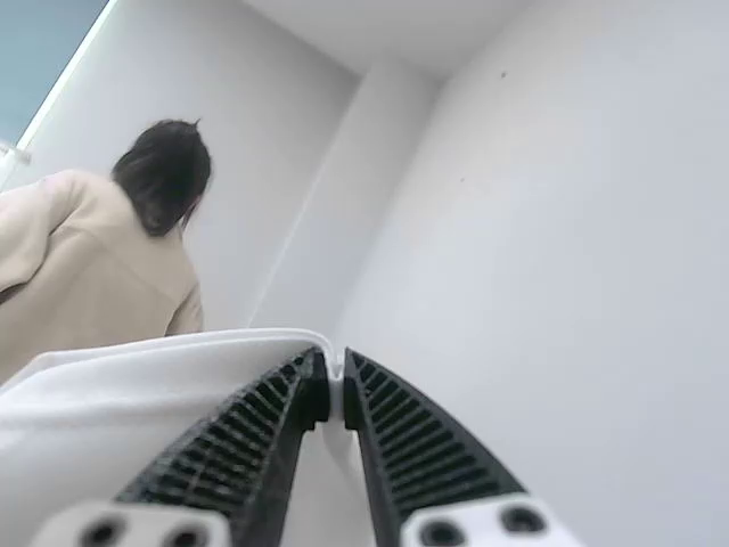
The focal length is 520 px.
* **the spot at pixel <333, 122> camera distance:** 1.392 m
* **the spot at pixel <425, 120> observed depth:** 1.188 m
* **the spot at pixel <212, 450> depth value:** 0.088 m
* **more distant: the spot at pixel <284, 122> or the spot at pixel <670, 521>:** the spot at pixel <284, 122>
* **distance from camera to the spot at pixel <198, 492>:** 0.080 m
* **depth at the spot at pixel <623, 293>:** 0.420 m
